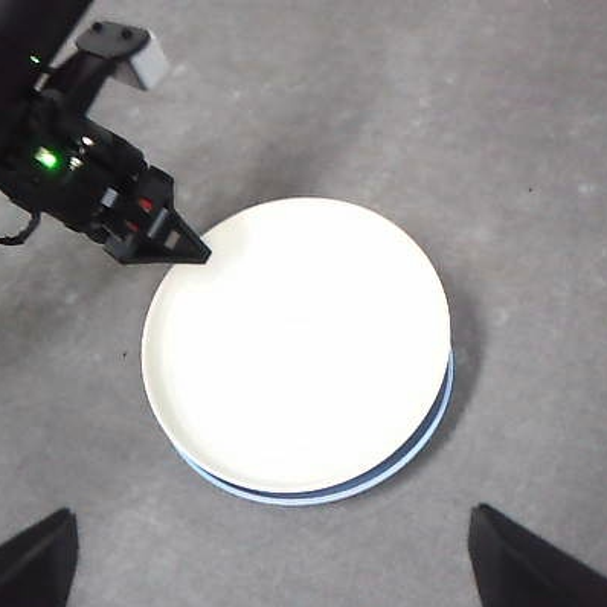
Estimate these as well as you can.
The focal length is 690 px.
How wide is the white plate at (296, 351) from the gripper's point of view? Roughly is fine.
About 0.21 m.
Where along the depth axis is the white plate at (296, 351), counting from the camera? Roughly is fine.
0.47 m from the camera.
